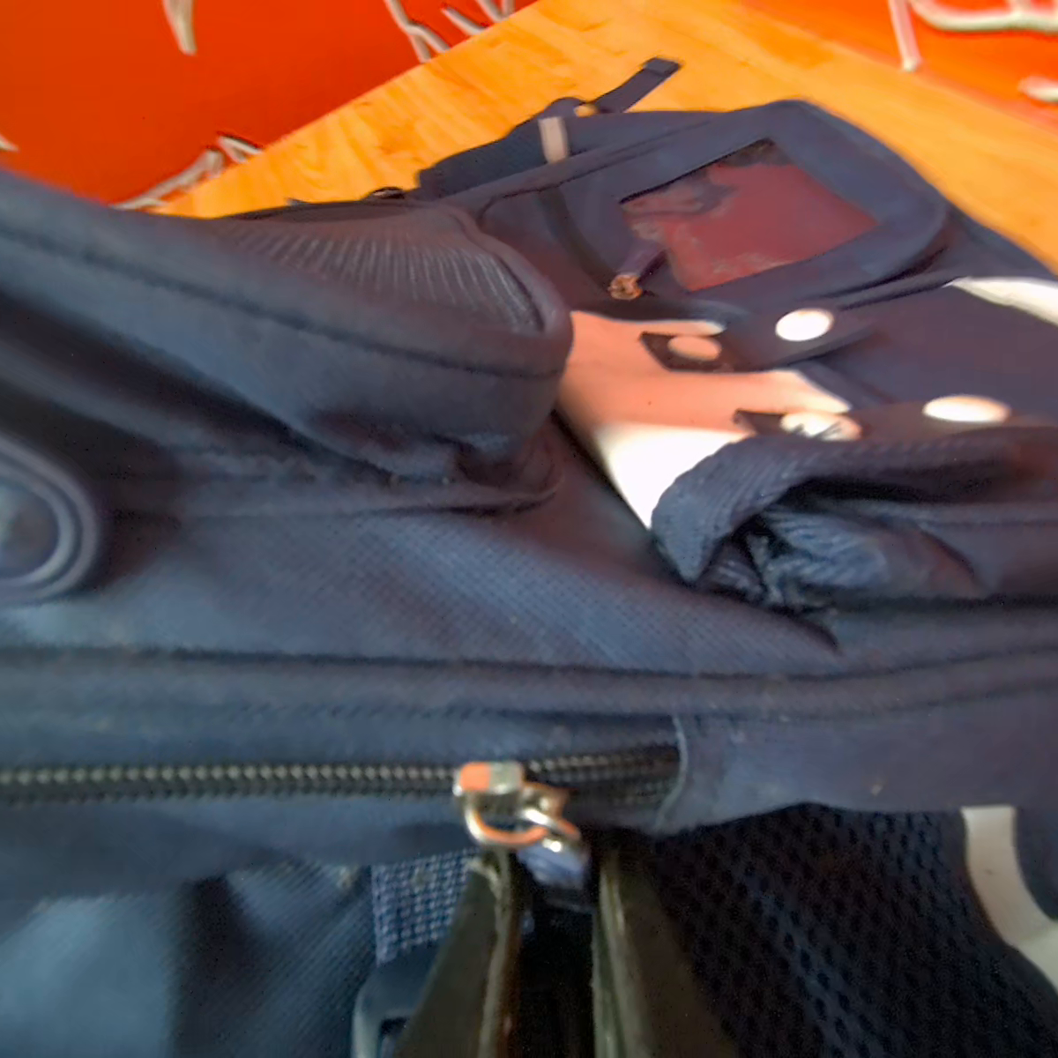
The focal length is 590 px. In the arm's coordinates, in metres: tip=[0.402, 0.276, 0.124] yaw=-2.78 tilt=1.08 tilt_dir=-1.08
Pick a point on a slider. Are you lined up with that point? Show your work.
Slider: at (496, 787)
Where the gripper would land, going straight down: (553, 848)
Gap right in the image ≈ 0.002 m
Gap up in the image ≈ 0.002 m
Image right, in the arm's axes = (cos(yaw), sin(yaw)) = (cos(-2.78), sin(-2.78)) = (-0.935, -0.354)
Image up, in the arm's axes = (-sin(yaw), cos(yaw)) = (0.354, -0.935)
Move = gap right · image right + gap up · image up = 0.002 · (-0.935, -0.354) + 0.002 · (0.354, -0.935) = (-0.001, -0.003) m
Target = tip + move = (0.402, 0.276) + (-0.001, -0.003) = (0.401, 0.273) m
Length of the move = √((-0.001)² + (-0.003)²) = 0.003 m
Lined up (within 0.02 m)? 0.003 < 0.02, so yes
